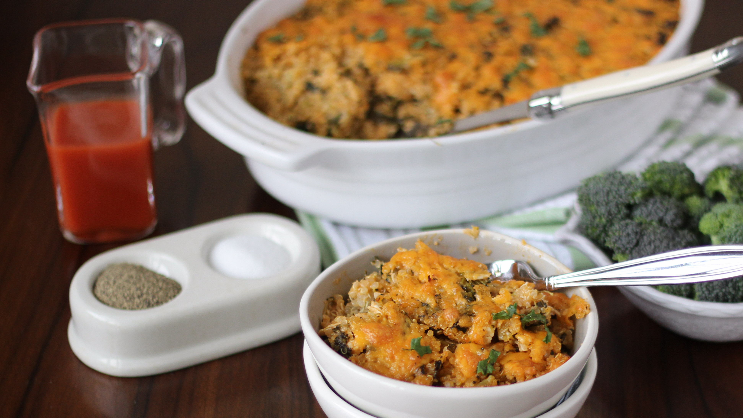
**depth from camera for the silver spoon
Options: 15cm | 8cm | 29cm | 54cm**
54cm

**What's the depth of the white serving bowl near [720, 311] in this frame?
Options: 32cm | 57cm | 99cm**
57cm

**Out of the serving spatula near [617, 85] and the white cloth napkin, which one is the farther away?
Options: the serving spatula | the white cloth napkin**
the white cloth napkin

